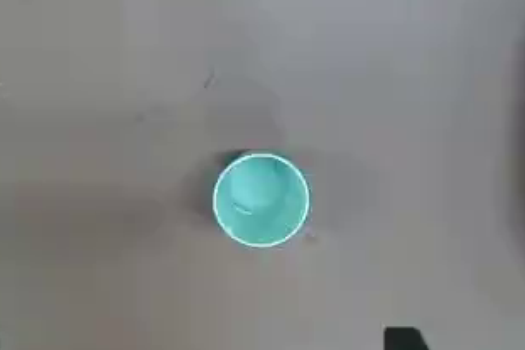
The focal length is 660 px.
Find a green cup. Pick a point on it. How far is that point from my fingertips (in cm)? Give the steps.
Where the fingertips would meet: pixel (197, 333), depth ≈ 15.6 cm
Green cup: pixel (259, 193), depth ≈ 60.0 cm
Forward = object depth - fingertip depth = 60.0 - 15.6 = 44.4 cm
Right of the fingertips ≈ 3.2 cm
Down from the fingertips ≈ 2.7 cm
Distance = √(forward² + right² + down²) = √(44.4² + 3.2² + 2.7²) = 44.6 cm
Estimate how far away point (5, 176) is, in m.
0.608
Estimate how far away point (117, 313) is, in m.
0.621
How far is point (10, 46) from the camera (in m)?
0.597
